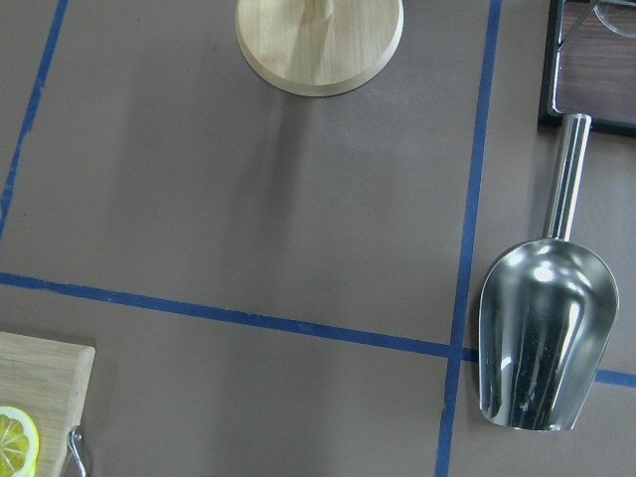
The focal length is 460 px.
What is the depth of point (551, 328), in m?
0.343
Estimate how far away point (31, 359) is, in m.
0.366
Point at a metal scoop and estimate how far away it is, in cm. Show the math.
Pixel: (541, 333)
Endpoints: (500, 256), (618, 294)
Size in pixels = sqrt((618 - 500)^2 + (294 - 256)^2) = 124 px
True size: about 8.7 cm
Distance from the camera = focal length * true size / size in pixels = 460 * 8.7 / 124 = 32.3 cm
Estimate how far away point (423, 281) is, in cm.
38.0
